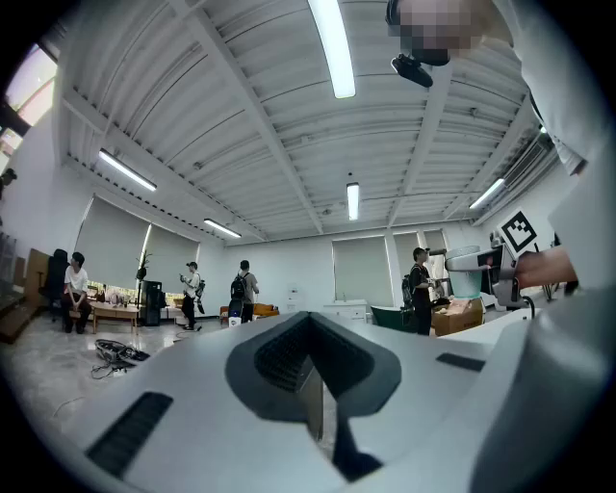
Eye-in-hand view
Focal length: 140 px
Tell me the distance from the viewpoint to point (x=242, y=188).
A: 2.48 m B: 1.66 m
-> A
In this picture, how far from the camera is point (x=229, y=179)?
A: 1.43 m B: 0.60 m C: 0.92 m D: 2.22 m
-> D
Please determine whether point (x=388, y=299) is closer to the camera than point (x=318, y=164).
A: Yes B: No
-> B
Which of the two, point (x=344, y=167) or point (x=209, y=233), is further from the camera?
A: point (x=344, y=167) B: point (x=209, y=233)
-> B
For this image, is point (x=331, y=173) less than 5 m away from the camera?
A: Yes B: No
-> A
